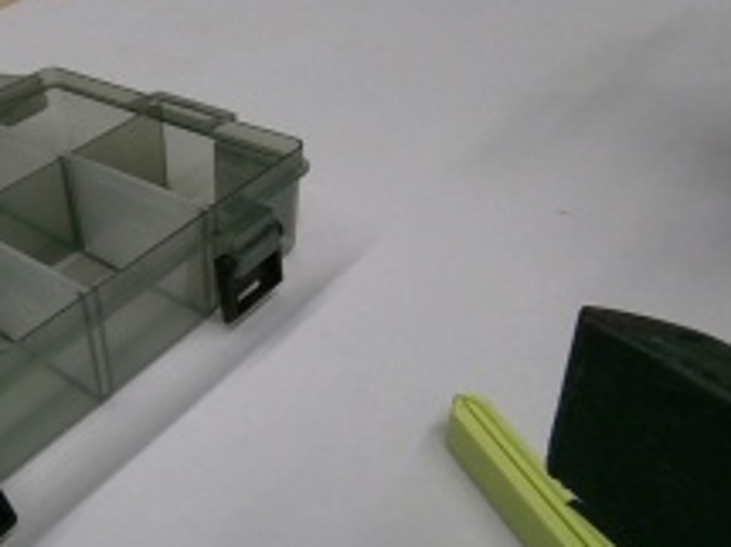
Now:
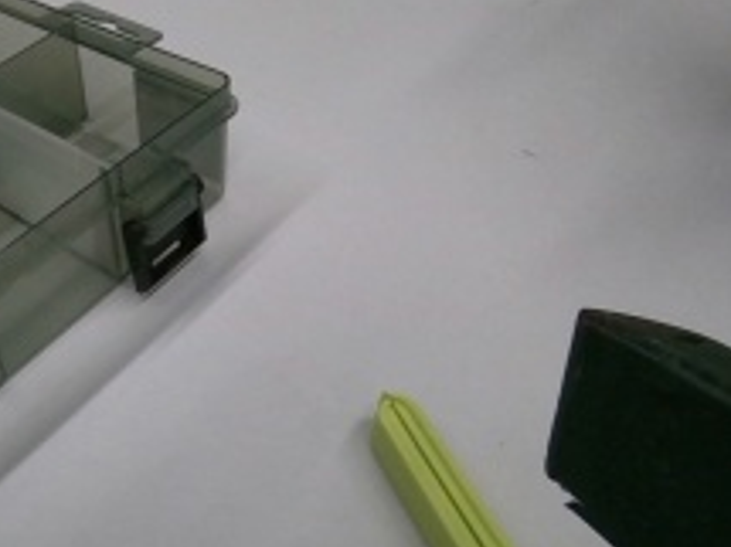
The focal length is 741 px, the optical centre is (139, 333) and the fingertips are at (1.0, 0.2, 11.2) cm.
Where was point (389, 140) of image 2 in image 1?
[437, 203]
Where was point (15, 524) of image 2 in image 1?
[129, 509]
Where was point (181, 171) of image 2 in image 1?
[265, 216]
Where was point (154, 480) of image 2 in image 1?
[252, 474]
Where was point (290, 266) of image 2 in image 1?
[359, 303]
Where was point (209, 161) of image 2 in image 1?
[285, 212]
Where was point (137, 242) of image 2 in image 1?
[228, 275]
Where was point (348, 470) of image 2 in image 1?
[427, 463]
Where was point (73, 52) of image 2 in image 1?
[158, 129]
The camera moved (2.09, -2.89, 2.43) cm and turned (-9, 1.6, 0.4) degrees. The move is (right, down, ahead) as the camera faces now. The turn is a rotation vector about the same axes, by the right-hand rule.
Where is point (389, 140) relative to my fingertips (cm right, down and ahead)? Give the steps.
Same point in image 1: (437, 203)
Lens distortion: small
Without the rotation = (437, 203) rotated by (9, -1.6, -0.4) degrees = (424, 79)
Parallax in y = 79 - 140 = -61 px
Pixels from centre = 79 - 333 = -254 px
Depth = (focal length * move down - pixels from centre * move ahead) / parallax = (741 * (-2.89) - (-254) * 2.43) / (-61) = (-2141.49 - (-617.22)) / (-61) = -1524.27 / (-61) = 25.0 cm
Right of the camera = (x - centre x) * depth / focal length = (389 - 139) * 25.0 / 741 = 8.4 cm
Down from the camera = (y - centre y) * depth / focal length = (140 - 333) * 25.0 / 741 = -6.5 cm
From the fingertips = (right, down, depth) - fingertips = (8.4, -6.5, 25.0) - (1.0, 0.2, 11.2) = (7.4, -6.7, 13.8) cm
Would closing now pinch that exact spot? no
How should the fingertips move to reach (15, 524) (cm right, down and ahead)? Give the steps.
Same point in image 1: (129, 509)
Lens distortion: small
Without the rotation = (129, 509) rotated by (9, -1.6, -0.4) degrees = (110, 390)
Parallax in y = 390 - 524 = -134 px
Pixels from centre = 390 - 333 = 57 px
Depth = (focal length * move down - pixels from centre * move ahead) / parallax = (741 * (-2.89) - 57 * 2.43) / (-134) = (-2141.49 - 138.51) / (-134) = -2280 / (-134) = 17.0 cm
Right of the camera = (x - centre x) * depth / focal length = (15 - 139) * 17.0 / 741 = -2.8 cm
Down from the camera = (y - centre y) * depth / focal length = (524 - 333) * 17.0 / 741 = 4.4 cm
From the fingertips = (right, down, depth) - fingertips = (-2.8, 4.4, 17.0) - (1.0, 0.2, 11.2) = (-3.8, 4.2, 5.8) cm
Would closing now pinch that exact spot? no
